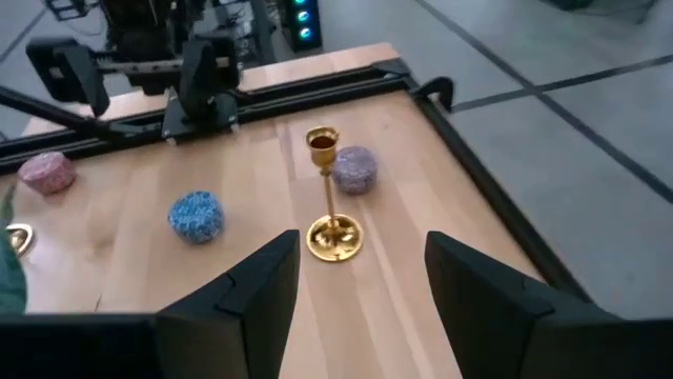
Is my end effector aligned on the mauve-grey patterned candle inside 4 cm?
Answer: No.
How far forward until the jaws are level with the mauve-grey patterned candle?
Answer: 32 cm.
